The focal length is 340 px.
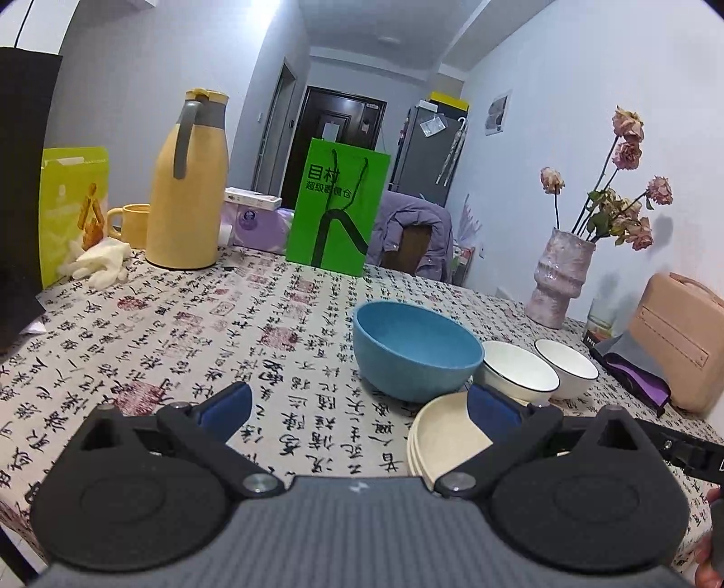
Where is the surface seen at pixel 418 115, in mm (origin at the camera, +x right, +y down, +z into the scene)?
(575, -1837, 2961)

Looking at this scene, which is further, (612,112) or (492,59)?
(492,59)

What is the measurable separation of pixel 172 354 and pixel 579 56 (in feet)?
6.844

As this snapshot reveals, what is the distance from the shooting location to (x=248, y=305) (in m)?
0.487

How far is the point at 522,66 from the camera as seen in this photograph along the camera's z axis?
5.947ft

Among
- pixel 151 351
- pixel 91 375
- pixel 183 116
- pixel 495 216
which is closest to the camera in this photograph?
pixel 91 375

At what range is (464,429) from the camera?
0.310 m

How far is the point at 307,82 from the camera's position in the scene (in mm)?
4315

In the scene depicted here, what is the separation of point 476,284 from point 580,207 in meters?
1.022

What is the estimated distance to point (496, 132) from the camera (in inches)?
87.25

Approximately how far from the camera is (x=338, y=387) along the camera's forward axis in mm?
360

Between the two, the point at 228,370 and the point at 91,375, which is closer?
the point at 91,375

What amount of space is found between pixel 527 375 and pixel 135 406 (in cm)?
46.0

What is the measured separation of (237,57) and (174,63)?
0.661m

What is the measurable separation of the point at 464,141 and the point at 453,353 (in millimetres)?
3195

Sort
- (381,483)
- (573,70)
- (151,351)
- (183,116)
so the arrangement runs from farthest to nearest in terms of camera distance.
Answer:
(573,70), (183,116), (151,351), (381,483)

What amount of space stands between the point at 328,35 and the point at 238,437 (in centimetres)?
483.0

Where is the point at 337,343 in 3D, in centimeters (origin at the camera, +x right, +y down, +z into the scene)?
(-3.0, 5.7, 45.1)

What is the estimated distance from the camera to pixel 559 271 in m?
0.732

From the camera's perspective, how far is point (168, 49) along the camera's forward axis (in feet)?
7.041

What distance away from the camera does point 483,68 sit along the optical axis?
2.644 m

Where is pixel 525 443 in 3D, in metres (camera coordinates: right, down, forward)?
(0.040, 0.035, 0.070)

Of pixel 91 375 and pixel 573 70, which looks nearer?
pixel 91 375
